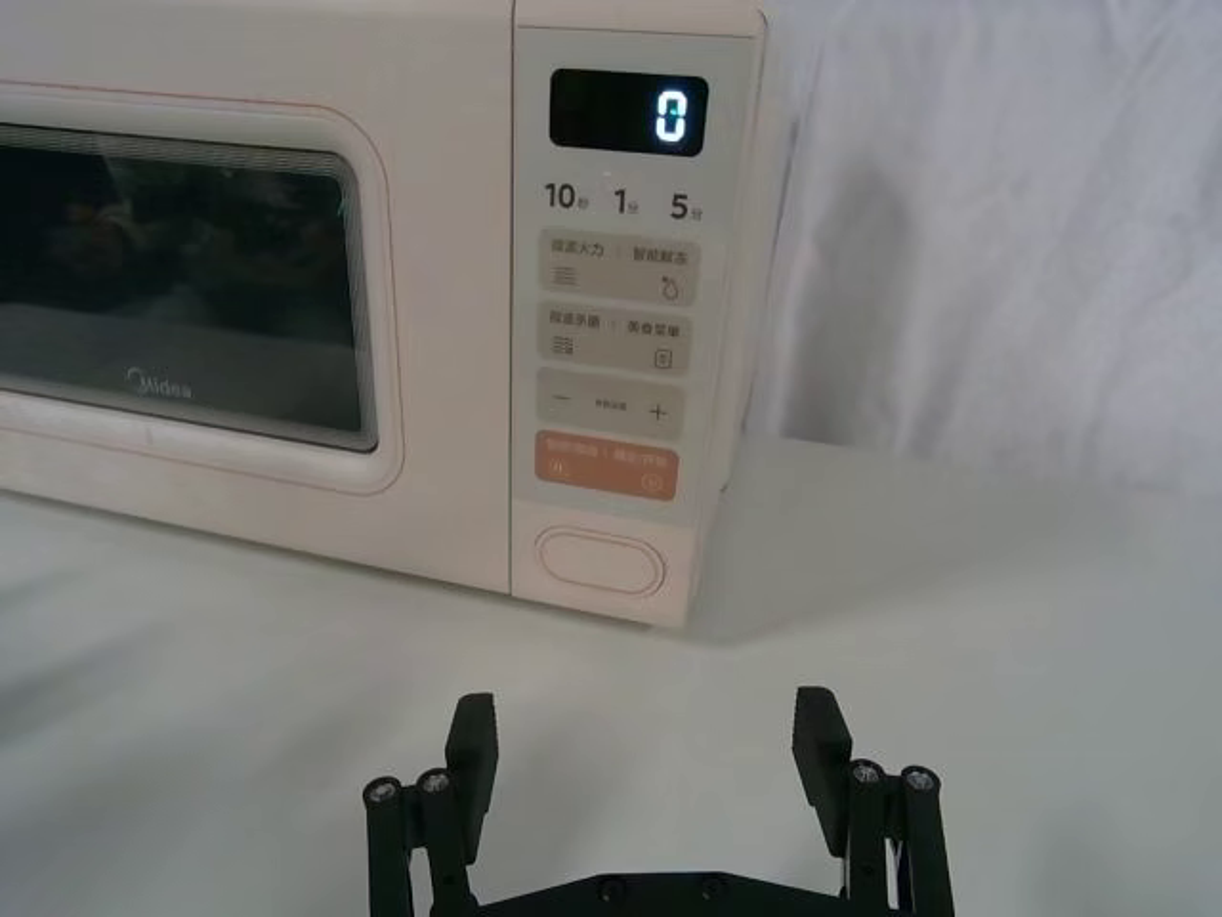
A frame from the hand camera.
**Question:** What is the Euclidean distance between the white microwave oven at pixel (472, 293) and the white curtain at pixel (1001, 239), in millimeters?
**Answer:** 444

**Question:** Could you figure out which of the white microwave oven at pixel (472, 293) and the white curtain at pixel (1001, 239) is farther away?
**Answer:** white curtain

